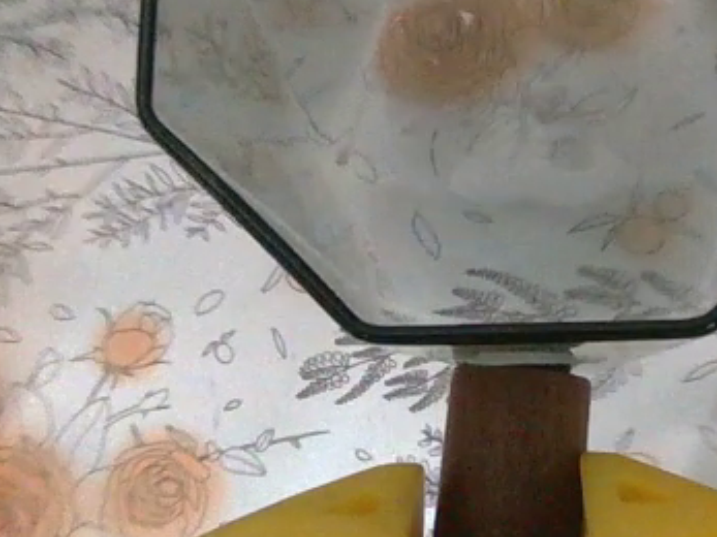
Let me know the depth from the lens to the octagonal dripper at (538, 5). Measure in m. 0.220
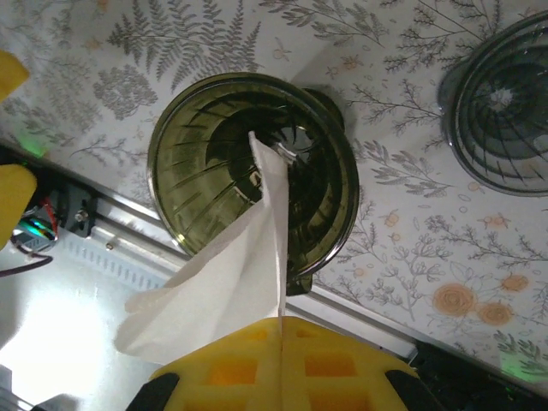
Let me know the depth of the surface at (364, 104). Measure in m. 0.291
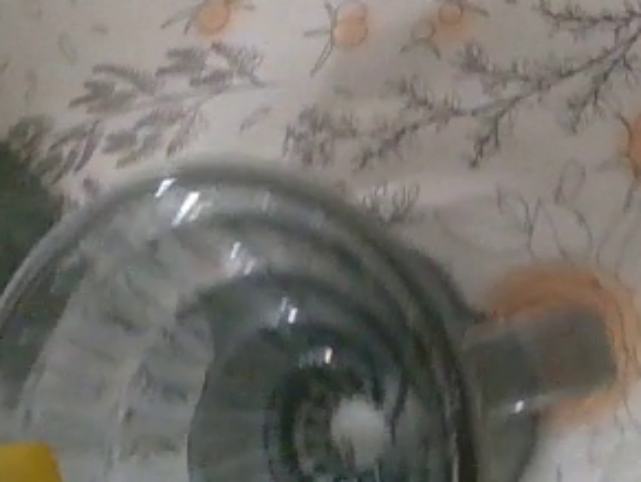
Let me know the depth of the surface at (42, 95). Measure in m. 0.290
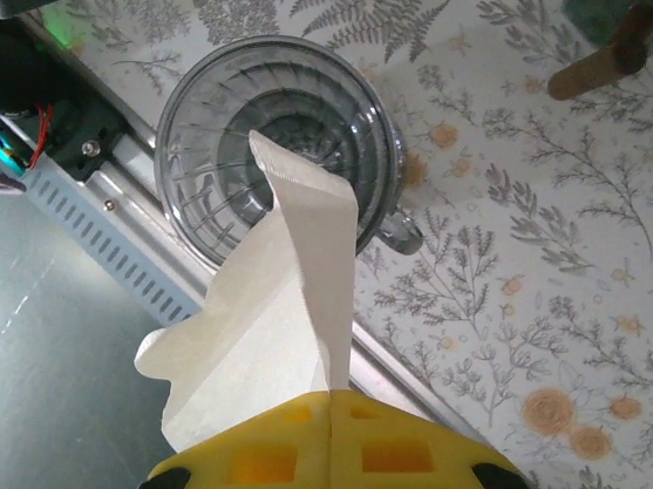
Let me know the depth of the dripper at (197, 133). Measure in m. 0.209
